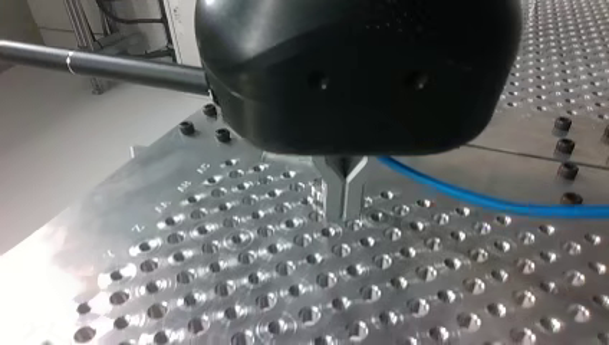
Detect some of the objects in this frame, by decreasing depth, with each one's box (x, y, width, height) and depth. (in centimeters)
- black socket head screw: [203, 104, 14, 12], 32.5 cm
- black socket head screw: [180, 121, 15, 16], 30.3 cm
- black socket head screw: [215, 128, 16, 16], 29.3 cm
- black socket head screw: [554, 116, 18, 16], 29.2 cm
- black socket head screw: [556, 138, 20, 16], 26.9 cm
- black socket head screw: [557, 162, 22, 19], 24.8 cm
- black socket head screw: [560, 193, 23, 13], 22.9 cm

